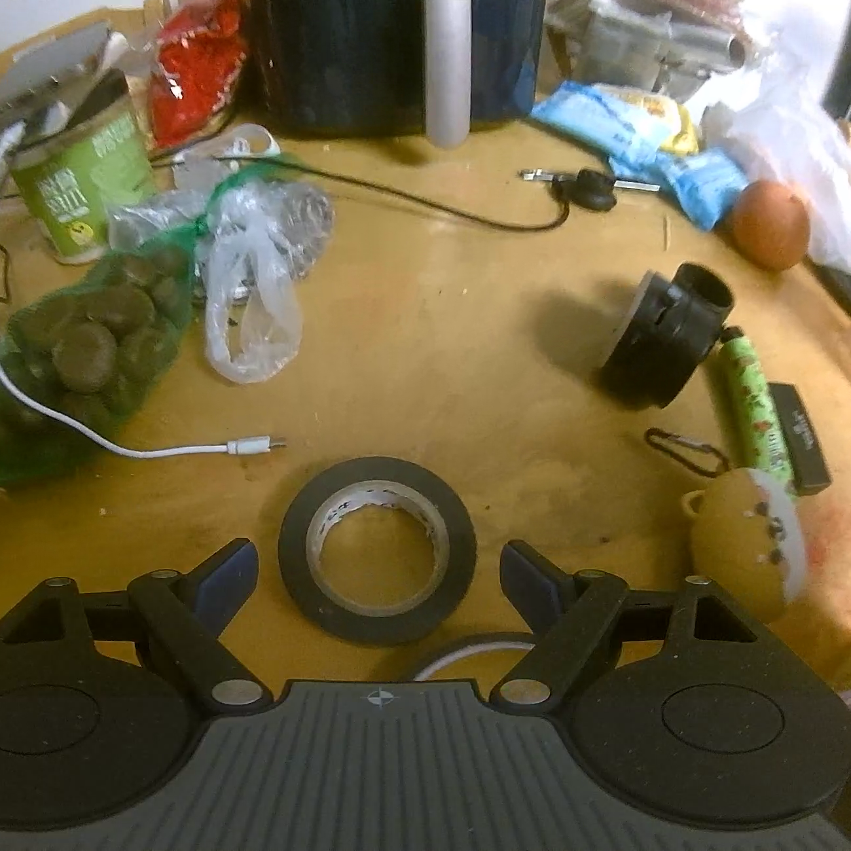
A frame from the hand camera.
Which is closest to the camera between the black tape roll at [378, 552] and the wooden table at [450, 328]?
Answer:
the black tape roll
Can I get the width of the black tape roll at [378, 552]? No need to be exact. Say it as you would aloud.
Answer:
six centimetres
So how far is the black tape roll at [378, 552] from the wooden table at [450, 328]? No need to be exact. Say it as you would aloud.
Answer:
ten centimetres
